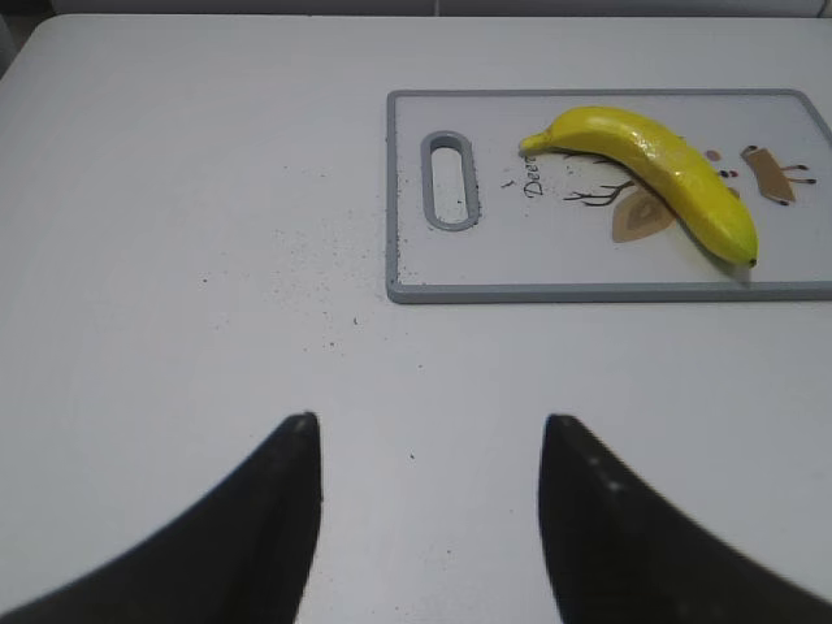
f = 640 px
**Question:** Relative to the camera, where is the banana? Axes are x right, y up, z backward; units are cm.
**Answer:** (15.4, 11.2, -46.8)

